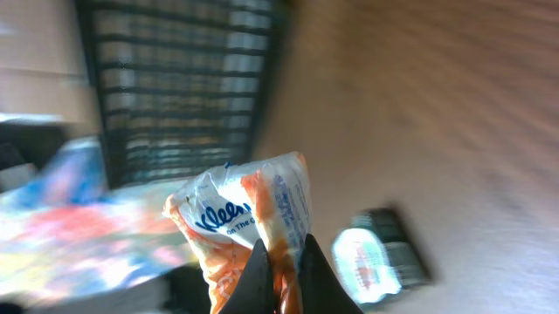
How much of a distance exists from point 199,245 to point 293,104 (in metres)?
0.34

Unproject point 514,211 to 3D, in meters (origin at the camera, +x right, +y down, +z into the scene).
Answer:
(0.125, 0.029, 0.147)

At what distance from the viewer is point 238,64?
16.97 inches

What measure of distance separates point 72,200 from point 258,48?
3.145ft

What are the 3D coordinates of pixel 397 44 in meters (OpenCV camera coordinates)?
(0.097, -0.090, 0.227)

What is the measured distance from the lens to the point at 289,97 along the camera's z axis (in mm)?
434

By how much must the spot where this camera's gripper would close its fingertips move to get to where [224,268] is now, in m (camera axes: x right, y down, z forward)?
(-0.019, 0.006, 0.008)

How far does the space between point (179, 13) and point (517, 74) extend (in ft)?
1.16

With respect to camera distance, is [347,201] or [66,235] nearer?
[347,201]

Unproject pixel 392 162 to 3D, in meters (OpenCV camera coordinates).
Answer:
(0.094, 0.006, 0.230)

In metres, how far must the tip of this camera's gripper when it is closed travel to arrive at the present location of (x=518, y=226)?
0.14

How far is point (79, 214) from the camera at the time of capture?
103.3 cm

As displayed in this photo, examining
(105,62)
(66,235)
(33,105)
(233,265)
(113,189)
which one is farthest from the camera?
(66,235)

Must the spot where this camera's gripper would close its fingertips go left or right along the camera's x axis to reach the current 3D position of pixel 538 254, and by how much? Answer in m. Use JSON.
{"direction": "right", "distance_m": 0.128}

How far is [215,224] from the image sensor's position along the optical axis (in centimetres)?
9.8

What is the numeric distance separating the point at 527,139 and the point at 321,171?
0.691ft

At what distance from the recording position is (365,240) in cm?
22.3

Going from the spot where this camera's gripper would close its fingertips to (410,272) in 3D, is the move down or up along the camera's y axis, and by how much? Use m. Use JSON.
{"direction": "down", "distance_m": 0.046}

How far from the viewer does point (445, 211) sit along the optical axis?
0.18m

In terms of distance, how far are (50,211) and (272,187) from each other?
1230mm

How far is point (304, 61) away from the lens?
0.39 metres

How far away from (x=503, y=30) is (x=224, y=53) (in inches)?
13.23

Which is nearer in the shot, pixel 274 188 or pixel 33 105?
pixel 274 188

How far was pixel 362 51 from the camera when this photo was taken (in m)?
0.27

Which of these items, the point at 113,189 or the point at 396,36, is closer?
the point at 396,36

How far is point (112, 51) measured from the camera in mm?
353

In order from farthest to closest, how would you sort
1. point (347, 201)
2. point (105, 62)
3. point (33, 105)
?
point (33, 105)
point (105, 62)
point (347, 201)
